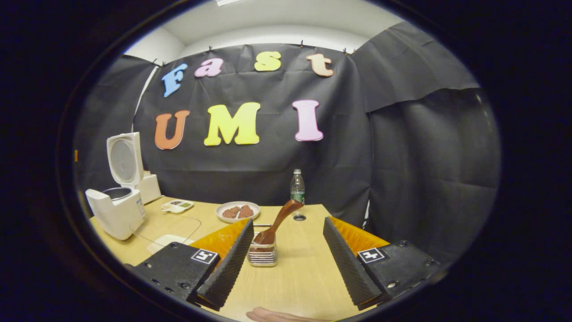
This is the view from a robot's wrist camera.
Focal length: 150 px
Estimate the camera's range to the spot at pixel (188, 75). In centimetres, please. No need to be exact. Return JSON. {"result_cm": 67}
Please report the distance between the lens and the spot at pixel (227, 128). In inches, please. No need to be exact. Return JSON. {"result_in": 31}
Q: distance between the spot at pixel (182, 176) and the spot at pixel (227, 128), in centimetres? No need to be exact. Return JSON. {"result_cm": 45}
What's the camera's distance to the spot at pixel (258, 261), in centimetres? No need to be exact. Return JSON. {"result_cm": 25}
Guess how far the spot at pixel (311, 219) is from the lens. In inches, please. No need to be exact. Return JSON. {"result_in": 21}
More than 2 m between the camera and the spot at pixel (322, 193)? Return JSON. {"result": false}
